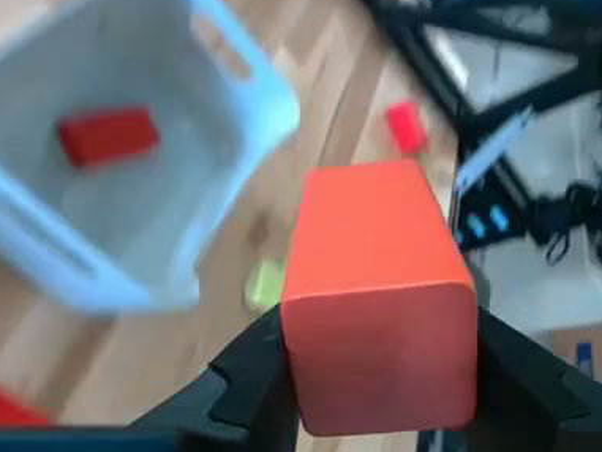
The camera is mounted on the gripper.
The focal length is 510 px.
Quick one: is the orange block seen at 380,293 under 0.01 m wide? No
